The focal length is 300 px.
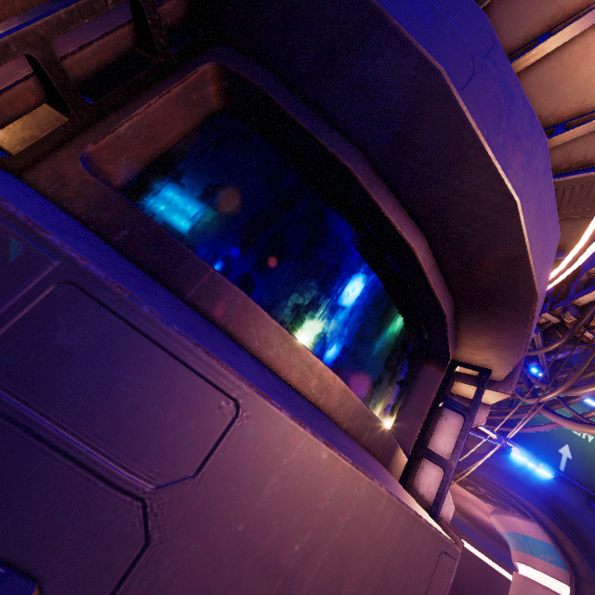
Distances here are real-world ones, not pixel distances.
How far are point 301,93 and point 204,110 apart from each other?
62cm

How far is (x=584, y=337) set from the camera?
22.8 ft

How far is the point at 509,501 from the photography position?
2359cm

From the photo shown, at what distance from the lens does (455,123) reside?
156 cm

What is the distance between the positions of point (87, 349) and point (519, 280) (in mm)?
2488

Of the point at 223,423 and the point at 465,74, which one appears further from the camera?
the point at 465,74

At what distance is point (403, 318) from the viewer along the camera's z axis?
236 cm

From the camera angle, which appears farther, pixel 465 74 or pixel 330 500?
pixel 465 74

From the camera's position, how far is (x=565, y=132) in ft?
7.95

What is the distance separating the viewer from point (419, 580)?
129 cm

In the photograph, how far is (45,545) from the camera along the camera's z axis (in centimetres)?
63

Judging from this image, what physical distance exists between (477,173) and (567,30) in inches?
57.0

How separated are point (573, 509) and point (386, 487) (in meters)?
28.2

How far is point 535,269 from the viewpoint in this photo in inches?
78.8

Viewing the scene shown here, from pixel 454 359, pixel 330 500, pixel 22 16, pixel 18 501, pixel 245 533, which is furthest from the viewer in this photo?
pixel 454 359

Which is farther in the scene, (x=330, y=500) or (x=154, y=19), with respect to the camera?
(x=154, y=19)

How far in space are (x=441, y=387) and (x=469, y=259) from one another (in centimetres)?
157

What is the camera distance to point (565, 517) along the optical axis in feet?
67.1

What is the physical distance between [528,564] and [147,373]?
40716 millimetres

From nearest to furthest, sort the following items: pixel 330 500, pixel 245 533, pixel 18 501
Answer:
pixel 18 501
pixel 245 533
pixel 330 500

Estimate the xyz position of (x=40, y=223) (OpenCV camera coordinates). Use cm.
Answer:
(-68, -20, 79)

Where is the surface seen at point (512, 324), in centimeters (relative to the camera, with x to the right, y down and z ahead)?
(177, 23, 245)

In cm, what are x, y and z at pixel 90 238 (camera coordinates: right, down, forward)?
(-76, -22, 109)
